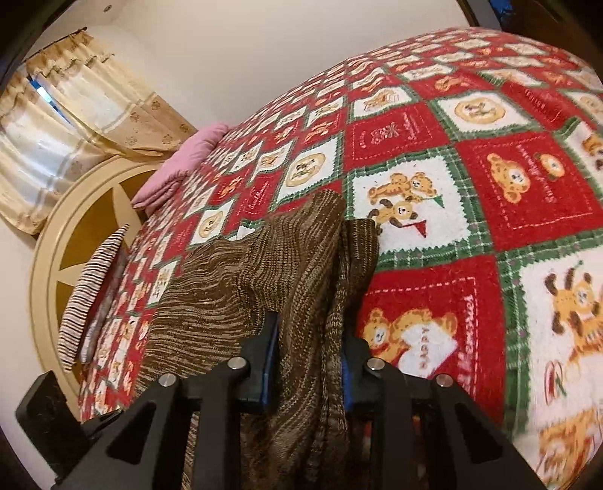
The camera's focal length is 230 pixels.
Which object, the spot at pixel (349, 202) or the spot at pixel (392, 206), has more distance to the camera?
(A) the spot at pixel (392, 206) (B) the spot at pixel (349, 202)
(B)
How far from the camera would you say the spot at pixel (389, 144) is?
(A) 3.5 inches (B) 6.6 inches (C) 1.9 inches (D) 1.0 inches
(B)
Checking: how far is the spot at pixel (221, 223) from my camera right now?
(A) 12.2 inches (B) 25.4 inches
(A)
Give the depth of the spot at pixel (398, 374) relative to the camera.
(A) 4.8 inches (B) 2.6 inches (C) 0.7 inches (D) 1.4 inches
(B)
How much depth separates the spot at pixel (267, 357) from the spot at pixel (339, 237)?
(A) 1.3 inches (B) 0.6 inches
(A)
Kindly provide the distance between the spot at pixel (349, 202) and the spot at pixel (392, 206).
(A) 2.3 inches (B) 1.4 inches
(B)
